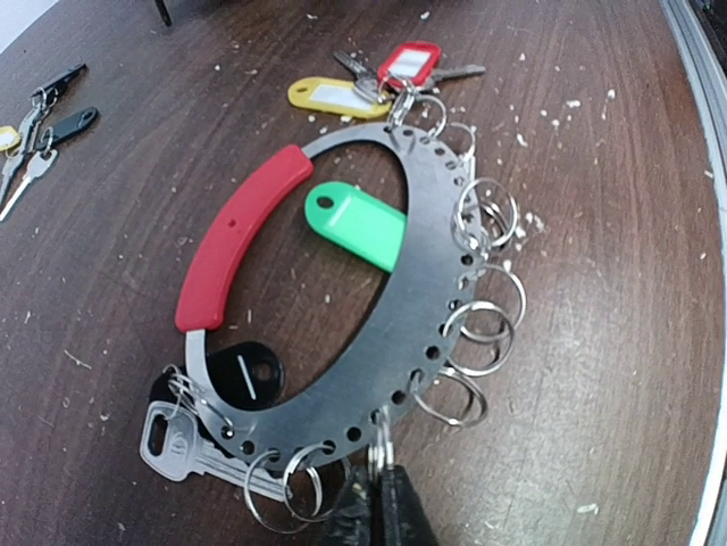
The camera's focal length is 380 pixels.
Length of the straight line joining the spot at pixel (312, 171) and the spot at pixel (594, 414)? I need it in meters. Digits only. 0.134
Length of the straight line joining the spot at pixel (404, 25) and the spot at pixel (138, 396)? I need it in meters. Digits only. 0.224
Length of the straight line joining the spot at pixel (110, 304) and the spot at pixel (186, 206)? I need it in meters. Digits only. 0.050
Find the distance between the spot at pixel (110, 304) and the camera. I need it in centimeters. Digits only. 12.5
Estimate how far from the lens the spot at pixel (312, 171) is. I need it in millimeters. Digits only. 143
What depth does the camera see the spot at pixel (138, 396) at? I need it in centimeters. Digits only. 11.1
